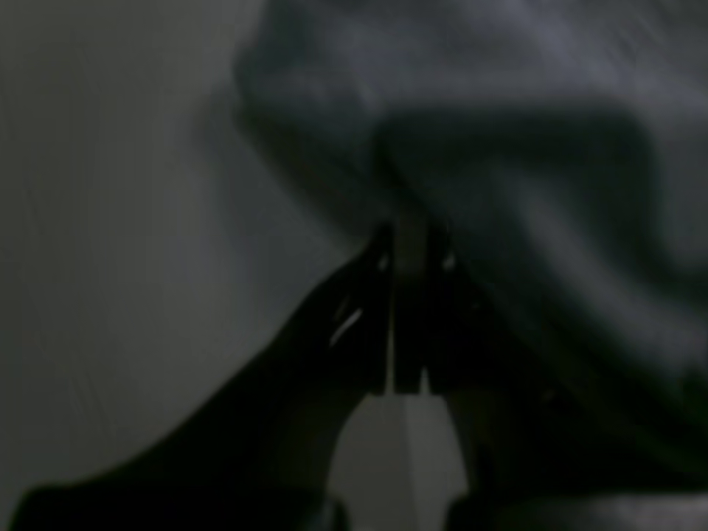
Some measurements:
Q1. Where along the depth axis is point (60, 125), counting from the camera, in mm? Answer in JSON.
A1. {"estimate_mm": 156}

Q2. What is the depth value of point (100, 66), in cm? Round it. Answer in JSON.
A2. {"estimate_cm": 16}

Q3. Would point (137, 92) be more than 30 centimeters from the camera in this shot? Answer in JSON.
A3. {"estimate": false}

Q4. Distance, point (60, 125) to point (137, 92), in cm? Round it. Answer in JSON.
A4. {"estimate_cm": 3}

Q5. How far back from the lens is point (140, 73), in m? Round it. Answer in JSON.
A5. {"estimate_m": 0.16}

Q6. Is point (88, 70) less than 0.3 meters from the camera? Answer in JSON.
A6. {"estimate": true}

